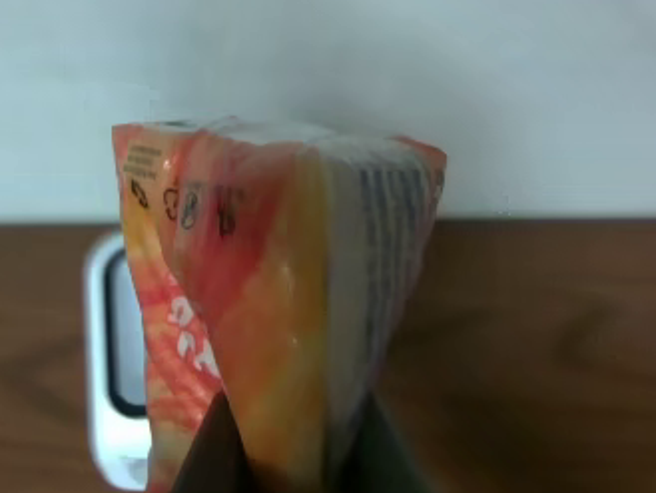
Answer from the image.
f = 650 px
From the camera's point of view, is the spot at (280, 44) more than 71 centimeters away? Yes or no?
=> No
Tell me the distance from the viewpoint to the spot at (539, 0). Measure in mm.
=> I'd estimate 282 millimeters.
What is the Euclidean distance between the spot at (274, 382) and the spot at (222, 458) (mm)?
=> The distance is about 12 millimeters.
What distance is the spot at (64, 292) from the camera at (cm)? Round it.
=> That's 40 centimeters.
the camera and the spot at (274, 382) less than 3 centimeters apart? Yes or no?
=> No
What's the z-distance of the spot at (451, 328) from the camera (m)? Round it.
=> The camera is 0.41 meters from the spot at (451, 328).
